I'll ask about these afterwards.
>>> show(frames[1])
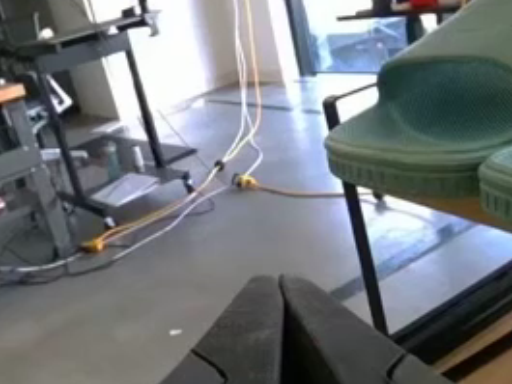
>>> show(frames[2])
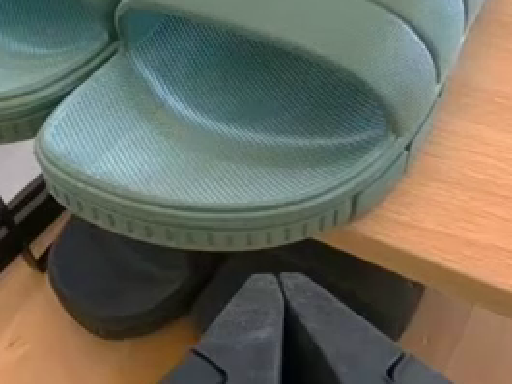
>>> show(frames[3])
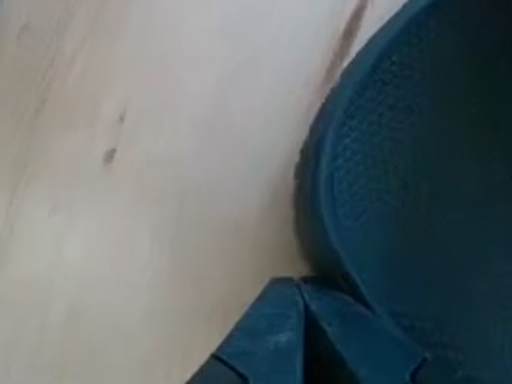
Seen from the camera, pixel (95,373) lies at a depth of 12 cm.
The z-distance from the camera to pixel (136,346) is 12 cm.
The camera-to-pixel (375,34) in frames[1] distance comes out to 418 cm.
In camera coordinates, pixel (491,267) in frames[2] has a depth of 18 cm.
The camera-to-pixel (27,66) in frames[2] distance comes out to 20 cm.
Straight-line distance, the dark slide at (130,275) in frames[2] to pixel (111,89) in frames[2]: 15 cm.
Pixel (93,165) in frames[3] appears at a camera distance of 12 cm.
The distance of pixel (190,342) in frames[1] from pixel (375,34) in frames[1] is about 284 cm.
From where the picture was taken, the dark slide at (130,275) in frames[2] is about 32 cm away.
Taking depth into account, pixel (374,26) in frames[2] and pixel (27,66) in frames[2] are 11 cm apart.
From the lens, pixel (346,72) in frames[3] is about 12 cm away.
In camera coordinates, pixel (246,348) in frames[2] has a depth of 7 cm.
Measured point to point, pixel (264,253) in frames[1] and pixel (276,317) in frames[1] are 241 cm apart.
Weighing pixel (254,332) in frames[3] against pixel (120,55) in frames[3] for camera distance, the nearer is pixel (254,332) in frames[3].
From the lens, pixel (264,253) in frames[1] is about 249 cm away.
